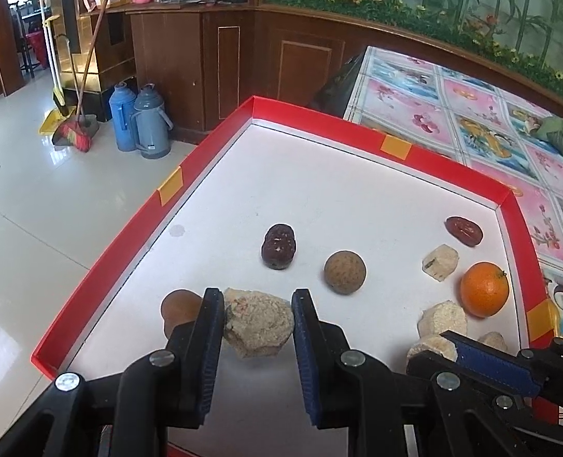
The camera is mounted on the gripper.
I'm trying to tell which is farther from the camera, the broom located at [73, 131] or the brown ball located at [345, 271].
The broom, by depth.
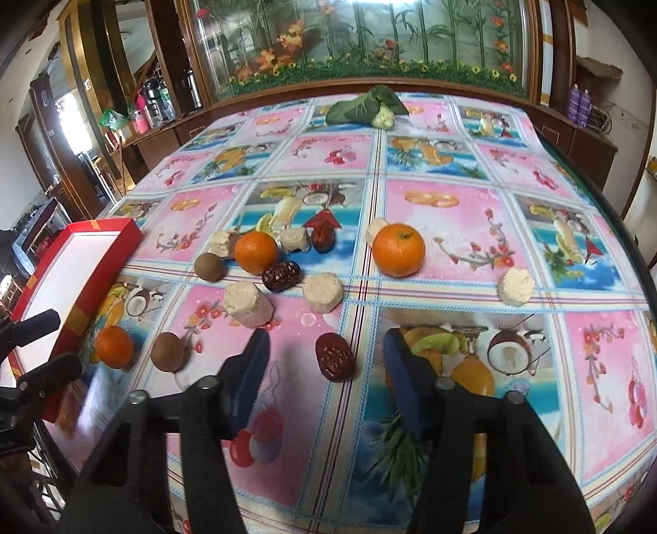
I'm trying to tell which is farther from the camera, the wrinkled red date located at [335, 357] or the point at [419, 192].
The point at [419, 192], by depth.
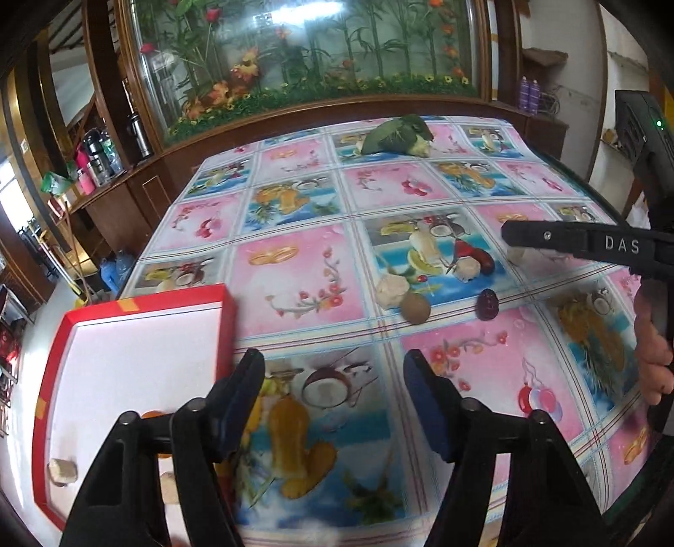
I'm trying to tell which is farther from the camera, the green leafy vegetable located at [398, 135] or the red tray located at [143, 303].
The green leafy vegetable, by depth.
